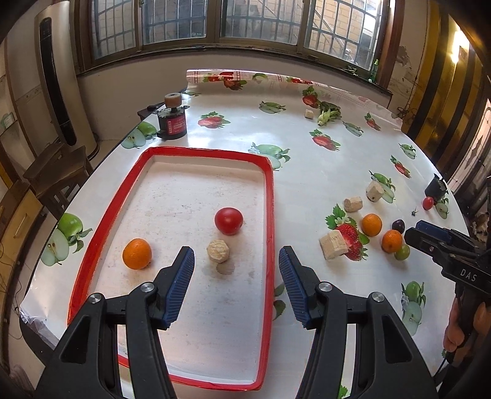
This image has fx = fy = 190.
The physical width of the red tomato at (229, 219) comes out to 3 centimetres.
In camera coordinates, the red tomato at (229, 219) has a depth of 21 centimetres.
